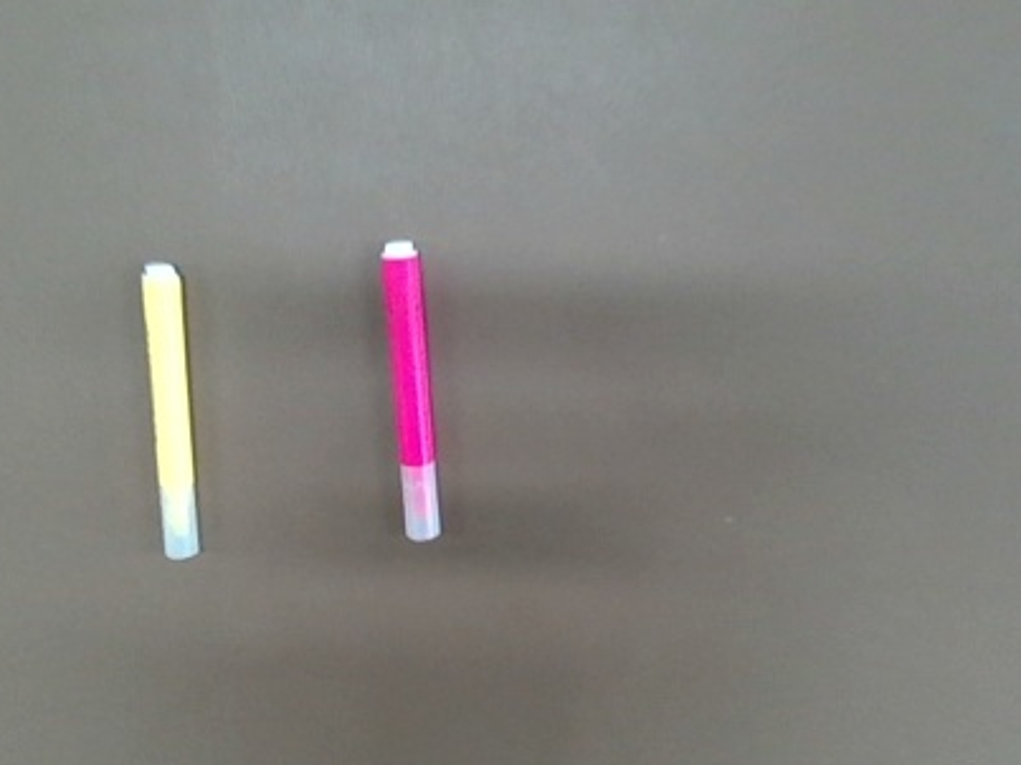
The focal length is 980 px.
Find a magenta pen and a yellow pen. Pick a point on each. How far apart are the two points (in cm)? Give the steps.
Magenta pen: pixel (401, 262), depth ≈ 40.9 cm
Yellow pen: pixel (163, 287), depth ≈ 41.2 cm
Offset in the image plane ≈ 10.1 cm
Depth offset = 41.2 − 40.9 = 0.3 cm
Straight-line distance = √(offset in the image plane² + depth offset²) = √(10.1² + 0.3²) = 10.1 cm
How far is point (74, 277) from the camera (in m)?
0.422
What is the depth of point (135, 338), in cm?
42.9
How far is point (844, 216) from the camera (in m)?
0.412
